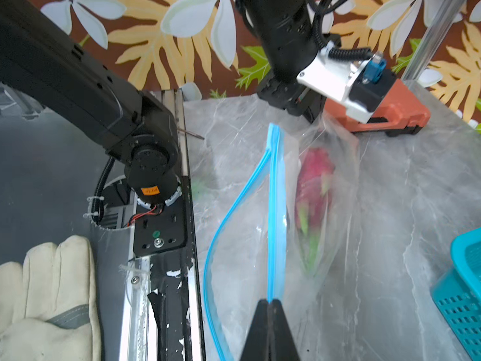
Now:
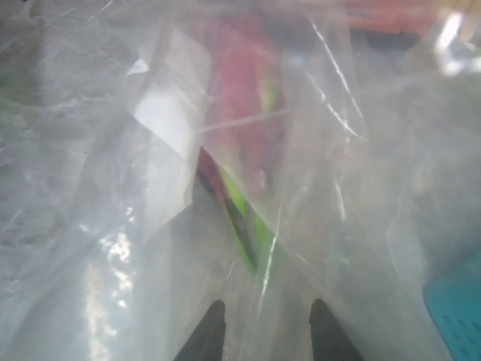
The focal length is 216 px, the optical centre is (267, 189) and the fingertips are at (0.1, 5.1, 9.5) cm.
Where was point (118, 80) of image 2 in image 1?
[246, 173]
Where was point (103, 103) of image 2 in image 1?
[242, 185]
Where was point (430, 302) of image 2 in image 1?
[433, 295]
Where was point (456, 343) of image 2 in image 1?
[449, 316]
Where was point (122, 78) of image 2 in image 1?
[248, 172]
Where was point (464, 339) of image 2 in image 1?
[450, 311]
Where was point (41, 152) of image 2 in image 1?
[221, 210]
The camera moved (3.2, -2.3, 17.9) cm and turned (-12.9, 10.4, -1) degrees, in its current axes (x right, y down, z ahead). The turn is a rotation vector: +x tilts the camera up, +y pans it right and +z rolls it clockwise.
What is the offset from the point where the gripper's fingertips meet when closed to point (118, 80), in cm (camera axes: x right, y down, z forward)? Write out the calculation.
In image 1: (246, 173)
Lens distortion: small
Without the rotation = (246, 173) rotated by (12.9, -10.4, 1) degrees = (204, 120)
Disparity in x = 204 - 118 = 86 px
Pixels from centre = 204 - 267 = -63 px
Depth = (focal length * move right - pixels from centre * move ahead) / disparity = (216 * 3.2 - (-63) * 17.9) / 86 = (691.2 - (-1127.7)) / 86 = 1818.9 / 86 = 21.2 cm
Right of the camera ~ -14.7 cm
Down from the camera ~ -10.0 cm
From the fingertips = (right, down, depth) - fingertips = (-14.7, -10.0, 21.2) - (0.1, 5.1, 9.5) = (-14.8, -15.1, 11.7) cm
Between the fingers? no
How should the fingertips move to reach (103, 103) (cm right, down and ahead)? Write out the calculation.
In image 1: (242, 185)
Lens distortion: small
Without the rotation = (242, 185) rotated by (12.9, -10.4, 1) degrees = (200, 133)
Disparity in x = 200 - 103 = 97 px
Pixels from centre = 200 - 267 = -67 px
Depth = (focal length * move right - pixels from centre * move ahead) / disparity = (216 * 3.2 - (-67) * 17.9) / 97 = (691.2 - (-1199.3)) / 97 = 1890.5 / 97 = 19.5 cm
Right of the camera ~ -14.8 cm
Down from the camera ~ -7.3 cm
From the fingertips = (right, down, depth) - fingertips = (-14.8, -7.3, 19.5) - (0.1, 5.1, 9.5) = (-14.9, -12.4, 10.0) cm
Between the fingers? no
